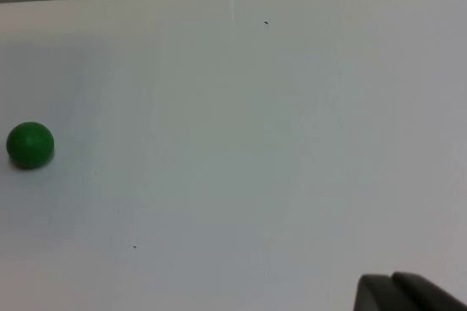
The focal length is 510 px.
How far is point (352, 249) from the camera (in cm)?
44.6
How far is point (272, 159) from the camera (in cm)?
51.7
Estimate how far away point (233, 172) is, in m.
0.51
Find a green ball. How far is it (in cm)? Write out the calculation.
Pixel: (30, 143)
Edges: (6, 145), (53, 145)
Size in the image = 53 - 6 = 47 px
True size ≈ 4.3 cm
Distance from the camera = focal length · true size / size in the image = 510 · 4.3 / 47 = 46.7 cm
